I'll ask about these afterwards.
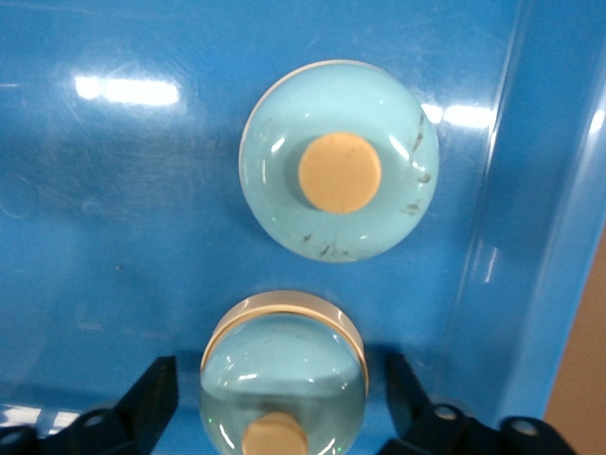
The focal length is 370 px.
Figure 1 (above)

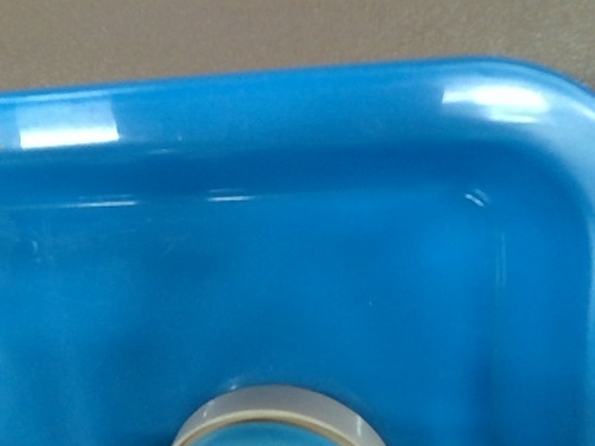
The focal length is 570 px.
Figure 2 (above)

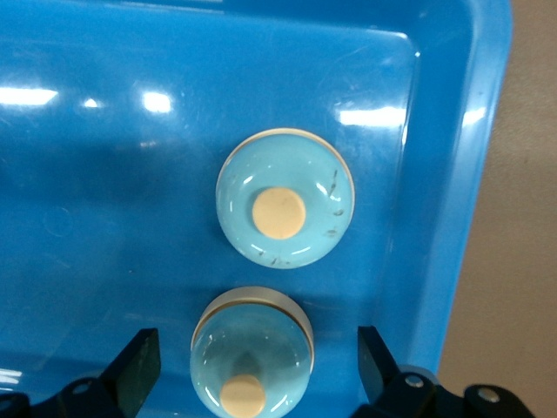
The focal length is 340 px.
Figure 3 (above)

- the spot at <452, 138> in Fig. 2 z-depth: 3.9 in
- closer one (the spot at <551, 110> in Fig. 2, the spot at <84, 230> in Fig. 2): the spot at <551, 110> in Fig. 2
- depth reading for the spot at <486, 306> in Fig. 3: 6.9 in
